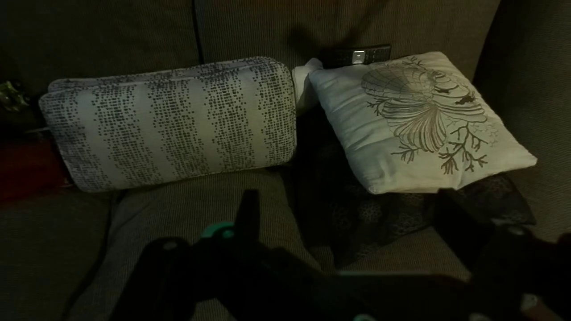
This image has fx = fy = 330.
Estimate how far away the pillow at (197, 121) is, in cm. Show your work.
Actual span ~ 56.3 cm
Edge pixels: (55, 138), (295, 110)
Span in the image = sqrt((295 - 55)**2 + (138 - 110)**2) = 242 px
Depth = focal length * actual span / span in the image = 330 * 56.3 / 242 = 76.8 cm
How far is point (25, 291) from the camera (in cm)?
69.4
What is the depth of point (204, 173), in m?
0.859
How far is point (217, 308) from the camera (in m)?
0.531
